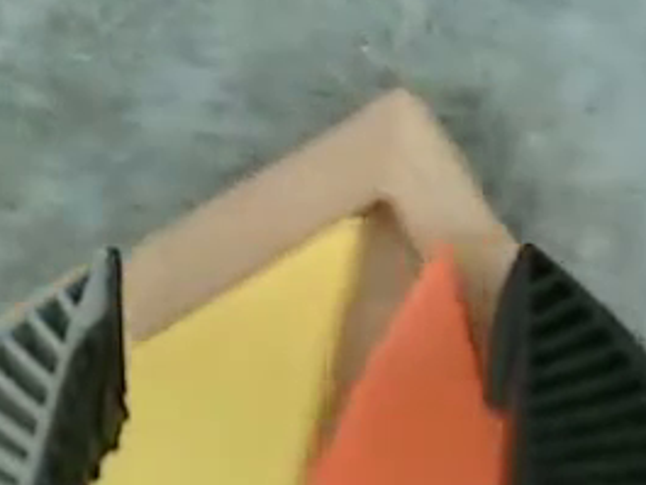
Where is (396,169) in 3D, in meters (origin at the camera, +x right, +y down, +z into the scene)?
(0.009, -0.009, 0.132)

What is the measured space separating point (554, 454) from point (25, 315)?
51mm

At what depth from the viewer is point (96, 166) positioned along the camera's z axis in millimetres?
139

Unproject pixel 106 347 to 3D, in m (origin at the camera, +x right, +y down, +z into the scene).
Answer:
(-0.022, 0.011, 0.112)

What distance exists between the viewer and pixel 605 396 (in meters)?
0.10

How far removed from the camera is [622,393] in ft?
0.34

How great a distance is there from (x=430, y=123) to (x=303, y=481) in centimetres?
4.5

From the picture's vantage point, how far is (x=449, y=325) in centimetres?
13.1

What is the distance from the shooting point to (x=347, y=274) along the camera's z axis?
0.13 meters

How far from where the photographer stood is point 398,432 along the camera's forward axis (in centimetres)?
13.1

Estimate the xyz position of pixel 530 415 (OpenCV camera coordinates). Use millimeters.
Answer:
(18, 15, 101)

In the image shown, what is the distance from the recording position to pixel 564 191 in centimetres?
14.1

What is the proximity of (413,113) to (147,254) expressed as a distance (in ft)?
0.12

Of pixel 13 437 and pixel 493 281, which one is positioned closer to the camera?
pixel 13 437

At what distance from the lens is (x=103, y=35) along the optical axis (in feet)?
0.46

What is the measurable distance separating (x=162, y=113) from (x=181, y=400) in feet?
0.12

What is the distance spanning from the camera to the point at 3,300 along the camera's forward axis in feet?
0.46

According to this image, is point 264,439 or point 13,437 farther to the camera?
point 264,439

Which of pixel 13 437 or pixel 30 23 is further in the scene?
pixel 30 23
